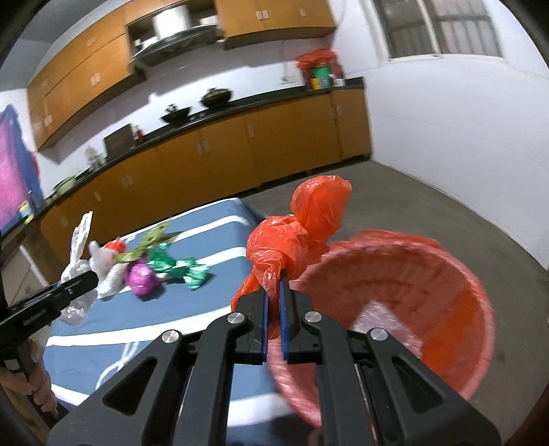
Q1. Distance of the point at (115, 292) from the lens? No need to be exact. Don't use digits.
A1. thirty-three centimetres

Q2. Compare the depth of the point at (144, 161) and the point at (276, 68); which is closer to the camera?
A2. the point at (144, 161)

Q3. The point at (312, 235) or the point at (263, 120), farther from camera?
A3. the point at (263, 120)

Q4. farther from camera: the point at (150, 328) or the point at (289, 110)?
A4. the point at (289, 110)

